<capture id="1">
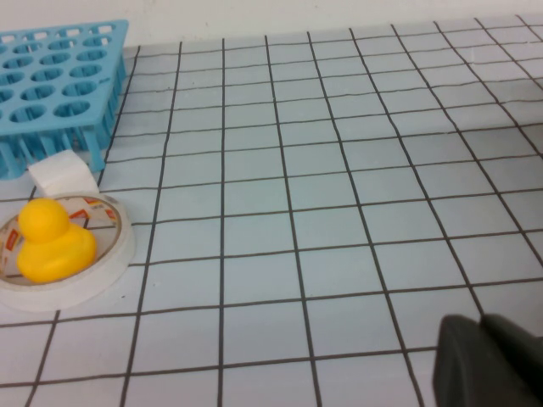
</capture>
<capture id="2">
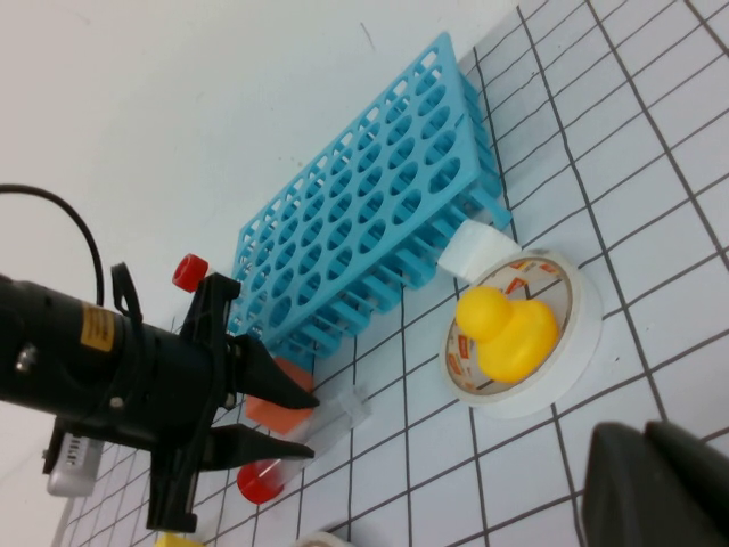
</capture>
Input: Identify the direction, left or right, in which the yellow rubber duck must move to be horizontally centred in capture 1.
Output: right
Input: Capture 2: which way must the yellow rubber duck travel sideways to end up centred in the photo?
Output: left
